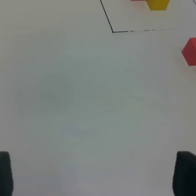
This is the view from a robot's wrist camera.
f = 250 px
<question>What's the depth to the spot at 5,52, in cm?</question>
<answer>46.2 cm.</answer>
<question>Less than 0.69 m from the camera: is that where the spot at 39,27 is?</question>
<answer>Yes.</answer>
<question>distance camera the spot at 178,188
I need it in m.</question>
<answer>0.114 m.</answer>
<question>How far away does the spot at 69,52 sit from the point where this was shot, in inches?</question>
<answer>19.0 in.</answer>
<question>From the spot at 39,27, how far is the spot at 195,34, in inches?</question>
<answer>13.3 in.</answer>
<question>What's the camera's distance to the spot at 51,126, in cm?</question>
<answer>38.7 cm.</answer>
